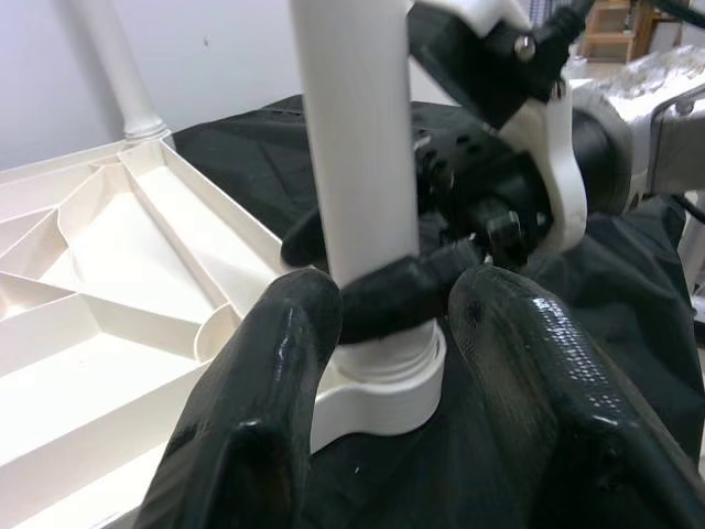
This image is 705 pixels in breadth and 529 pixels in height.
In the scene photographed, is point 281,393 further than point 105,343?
No

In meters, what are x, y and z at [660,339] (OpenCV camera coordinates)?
(0.162, 0.039, 0.243)

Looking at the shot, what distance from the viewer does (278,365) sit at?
65mm

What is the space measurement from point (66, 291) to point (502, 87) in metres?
0.265

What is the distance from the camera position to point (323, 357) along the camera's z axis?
0.088 m

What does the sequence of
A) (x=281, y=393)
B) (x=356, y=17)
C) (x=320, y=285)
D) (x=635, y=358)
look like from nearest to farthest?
1. (x=281, y=393)
2. (x=320, y=285)
3. (x=356, y=17)
4. (x=635, y=358)

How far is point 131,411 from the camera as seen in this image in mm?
168

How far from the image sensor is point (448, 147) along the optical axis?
0.592ft

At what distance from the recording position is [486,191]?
16.4 centimetres

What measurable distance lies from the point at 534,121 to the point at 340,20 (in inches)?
2.89

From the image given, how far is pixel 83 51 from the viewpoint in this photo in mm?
515

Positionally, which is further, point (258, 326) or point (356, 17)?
point (356, 17)

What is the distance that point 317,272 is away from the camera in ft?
0.333

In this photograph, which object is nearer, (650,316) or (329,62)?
(329,62)

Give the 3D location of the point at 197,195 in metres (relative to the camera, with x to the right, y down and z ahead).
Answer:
(-0.141, -0.063, 0.397)

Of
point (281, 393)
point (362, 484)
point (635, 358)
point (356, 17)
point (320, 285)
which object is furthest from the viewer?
point (635, 358)

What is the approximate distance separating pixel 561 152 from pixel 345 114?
3.06 inches

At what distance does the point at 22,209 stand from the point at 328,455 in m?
0.402

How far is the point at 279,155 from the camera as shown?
49.3 cm

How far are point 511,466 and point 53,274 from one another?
1.128 feet

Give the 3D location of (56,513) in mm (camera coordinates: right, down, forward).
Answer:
(-104, 85, 157)

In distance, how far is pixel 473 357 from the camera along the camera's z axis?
8.6 cm

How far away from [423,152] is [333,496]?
0.450ft
